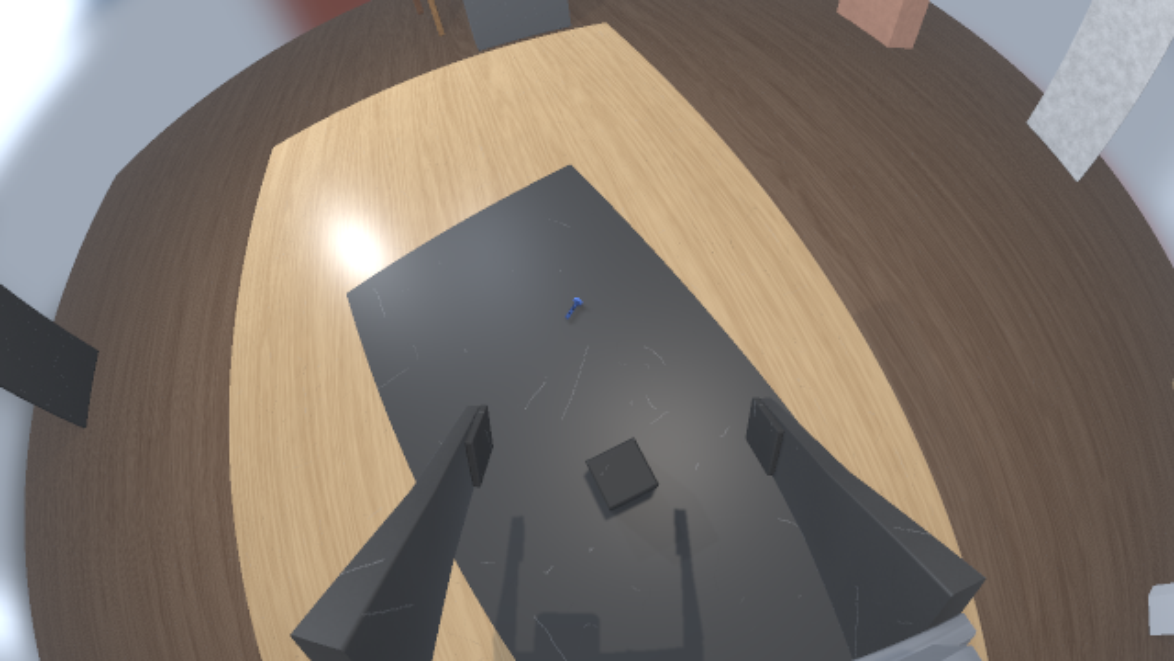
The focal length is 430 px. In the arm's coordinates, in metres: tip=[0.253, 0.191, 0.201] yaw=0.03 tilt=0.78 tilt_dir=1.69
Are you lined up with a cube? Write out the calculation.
Cube: pixel (622, 474)
Where the gripper would land if it went straight down: (624, 470)
Gap right in the image ≈ -0.001 m
Gap up in the image ≈ -0.002 m
Image right, in the arm's axes = (cos(yaw), sin(yaw)) = (cos(0.03), sin(0.03)) = (1.000, 0.030)
Image up, in the arm's axes = (-sin(yaw), cos(yaw)) = (-0.030, 1.000)
Move = gap right × image right + gap up × image up = -0.001 × (1.000, 0.030) + (-0.002) × (-0.030, 1.000) = (-0.001, -0.002) m
Goal = tip + move = (0.253, 0.191) + (-0.001, -0.002) = (0.252, 0.189) m
Length of the move = √((-0.001)² + (-0.002)²) = 0.002 m
Lined up (within 0.02 m)? 0.002 < 0.02, so yes
